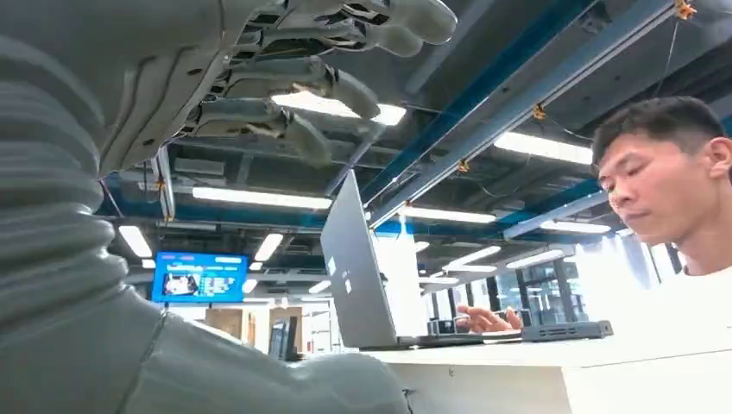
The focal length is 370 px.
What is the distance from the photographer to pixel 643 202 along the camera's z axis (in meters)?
0.558

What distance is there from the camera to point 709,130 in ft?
1.748

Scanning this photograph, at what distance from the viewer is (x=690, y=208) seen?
0.536 meters

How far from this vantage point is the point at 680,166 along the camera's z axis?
1.744 ft

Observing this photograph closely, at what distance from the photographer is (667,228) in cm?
55.7

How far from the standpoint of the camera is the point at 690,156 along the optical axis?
0.531 m
